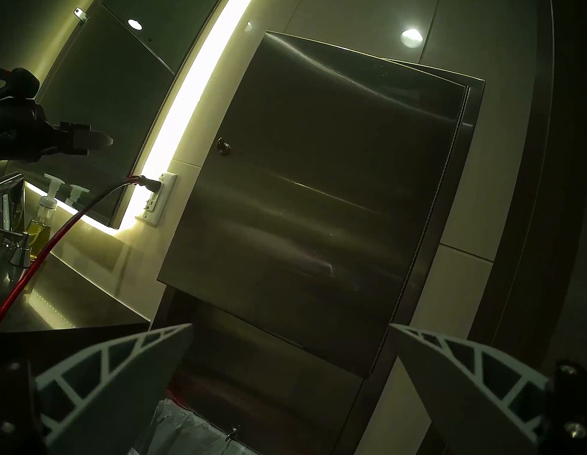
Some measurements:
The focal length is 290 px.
Input: Estimate, in the real 3D scene, the distance from the spot at column 122, row 130 to the spot at column 127, row 198. (in centimetres) Leave out the unit.
Output: 17.7
Input: distance camera the spot at column 202, row 208
(in centimetres) Leave out the unit.
Output: 49.6
Input: What's the spatial distance between the spot at column 308, row 68 and the spot at column 444, row 272 (centimetres)? Leave out the unit.
Output: 42.0
Input: What is the Euclidean distance between the spot at column 356, row 273 and the spot at column 219, row 348 (centimetres)? Leave out the unit.
Output: 31.8
Input: Need depth of the spot at column 219, row 348 from the camera. (in centimetres) Leave out the unit.
Output: 55.6
Input: Tell me the distance from the viewpoint to the spot at column 122, row 130. (in centimetres) Leave out the unit.
Output: 64.3
